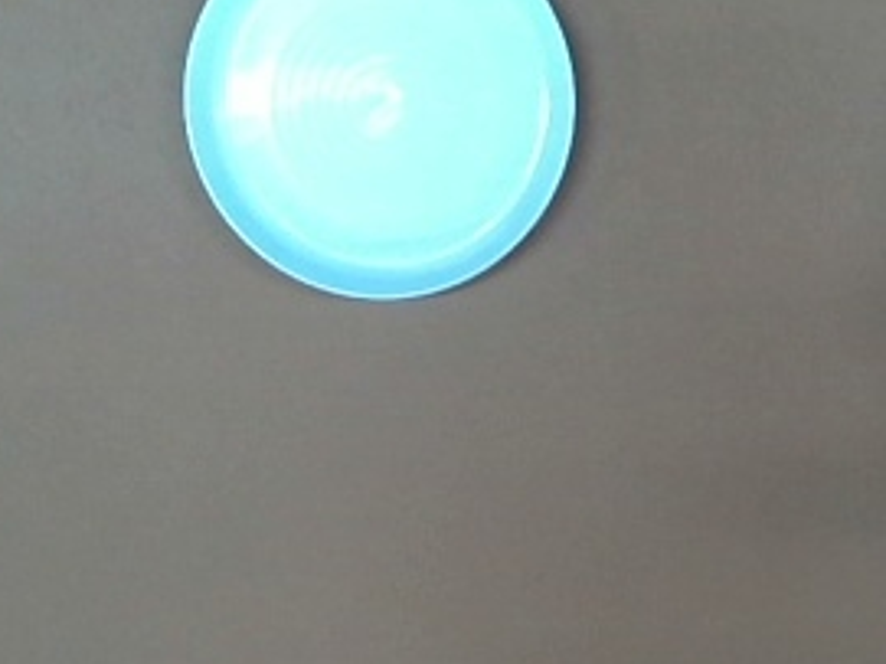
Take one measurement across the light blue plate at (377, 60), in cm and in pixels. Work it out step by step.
Real size ≈ 18.3 cm
Opposite edges: (187, 101), (573, 101)
Size in pixels = 573 − 187 = 386 px
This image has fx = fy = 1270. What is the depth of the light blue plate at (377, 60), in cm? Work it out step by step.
Depth = focal length × real size ÷ size in pixels = 1270 × 18.3 ÷ 386 = 60.2 cm
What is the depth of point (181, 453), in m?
0.644
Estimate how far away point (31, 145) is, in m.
0.617
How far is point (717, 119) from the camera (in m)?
0.622
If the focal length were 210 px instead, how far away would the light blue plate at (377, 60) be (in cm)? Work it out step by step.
Depth = focal length × real size ÷ size in pixels = 210 × 18.3 ÷ 386 = 10.0 cm
